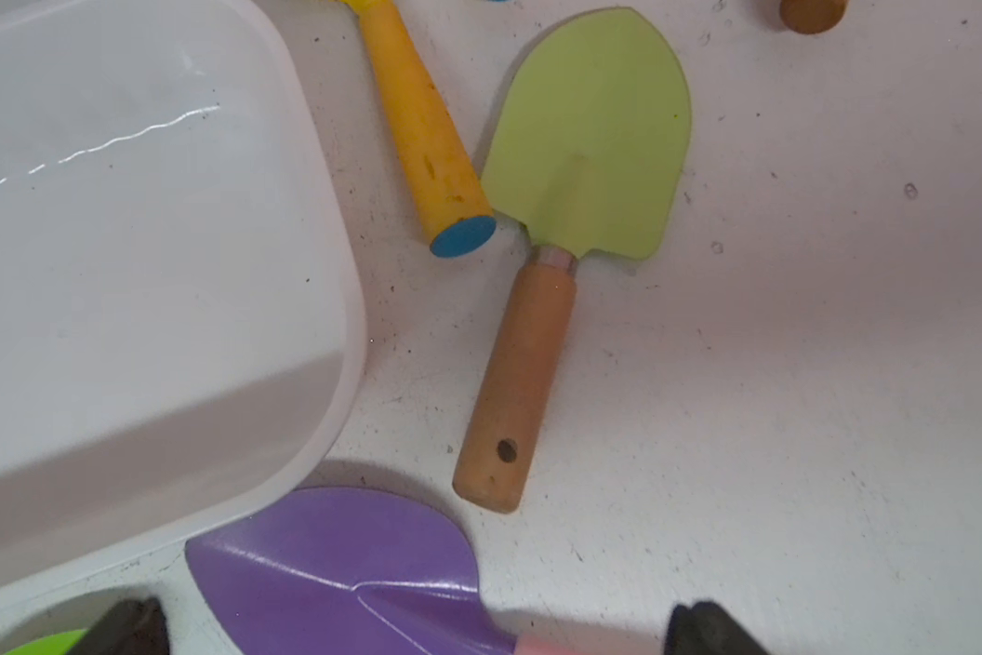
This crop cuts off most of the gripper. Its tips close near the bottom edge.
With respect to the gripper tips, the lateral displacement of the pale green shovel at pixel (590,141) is 0.063 meters right.
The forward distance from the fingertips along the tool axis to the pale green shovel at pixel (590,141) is 0.186 meters.
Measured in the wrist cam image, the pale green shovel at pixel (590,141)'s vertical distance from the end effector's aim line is 0.023 meters up.
